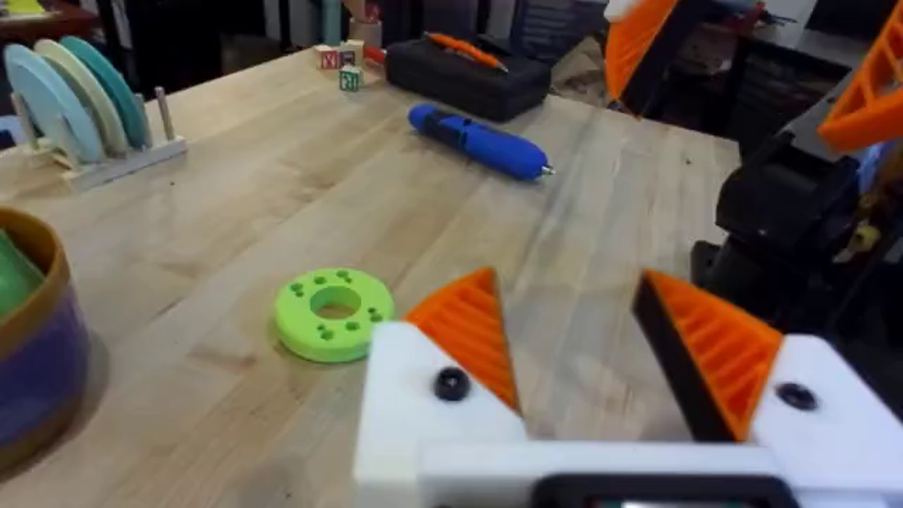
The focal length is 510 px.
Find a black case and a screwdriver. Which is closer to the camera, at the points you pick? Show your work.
Black case: at (473, 74), depth ≈ 77.0 cm
Screwdriver: at (477, 138), depth ≈ 63.7 cm
Comparison: 63.7 < 77.0
Closer: screwdriver
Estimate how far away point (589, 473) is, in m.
0.086
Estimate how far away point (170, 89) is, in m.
2.499
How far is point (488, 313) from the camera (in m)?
0.140
